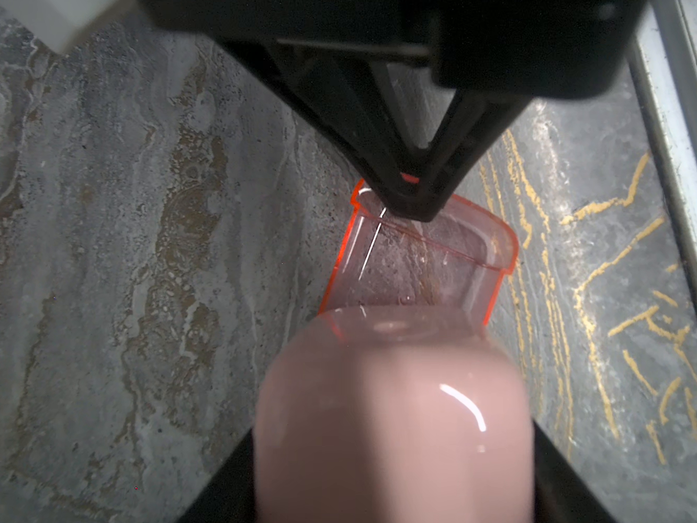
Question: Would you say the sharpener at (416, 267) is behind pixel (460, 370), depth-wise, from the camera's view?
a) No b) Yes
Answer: b

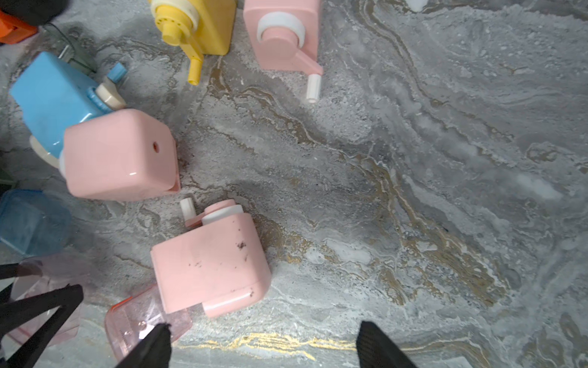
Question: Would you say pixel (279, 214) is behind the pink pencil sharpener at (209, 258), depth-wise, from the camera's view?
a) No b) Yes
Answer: b

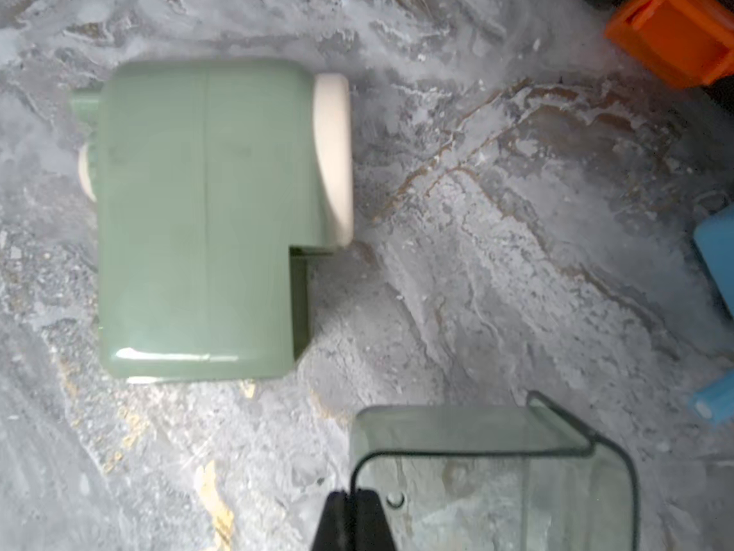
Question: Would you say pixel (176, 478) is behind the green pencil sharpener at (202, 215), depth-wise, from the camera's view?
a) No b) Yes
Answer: b

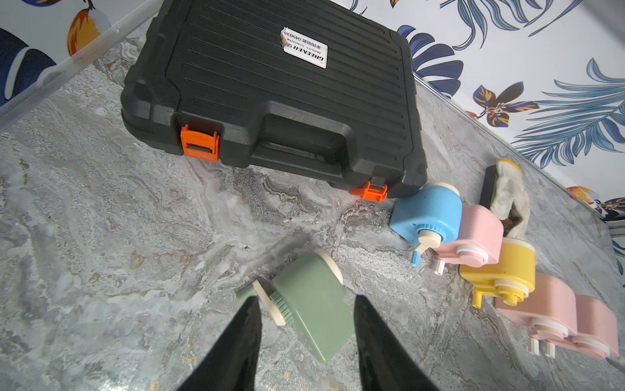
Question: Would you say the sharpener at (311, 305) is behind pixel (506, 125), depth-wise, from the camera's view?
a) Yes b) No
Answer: b

